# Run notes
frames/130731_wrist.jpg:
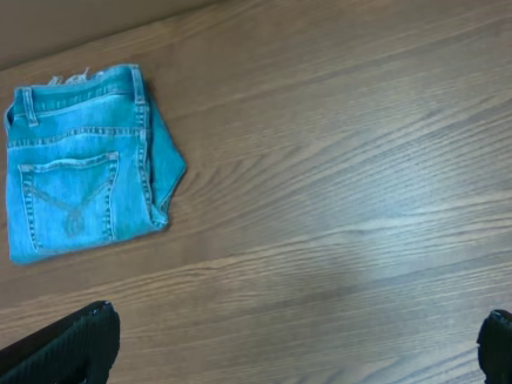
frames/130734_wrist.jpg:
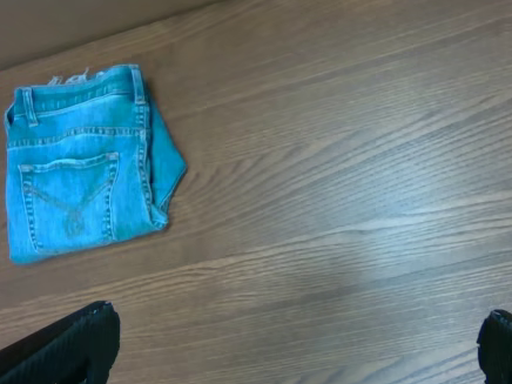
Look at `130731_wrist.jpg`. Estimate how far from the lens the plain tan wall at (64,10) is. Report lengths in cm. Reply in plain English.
Around 55.8 cm.

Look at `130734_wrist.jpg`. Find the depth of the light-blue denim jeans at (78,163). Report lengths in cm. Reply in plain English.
52.3 cm or so.

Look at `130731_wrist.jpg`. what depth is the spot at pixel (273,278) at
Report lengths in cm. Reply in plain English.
About 48.7 cm.

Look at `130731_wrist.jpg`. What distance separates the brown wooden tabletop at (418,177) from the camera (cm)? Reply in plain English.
The camera is 46.1 cm from the brown wooden tabletop at (418,177).

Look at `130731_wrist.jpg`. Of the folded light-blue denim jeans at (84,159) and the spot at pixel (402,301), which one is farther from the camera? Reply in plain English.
The folded light-blue denim jeans at (84,159) lies farther out.

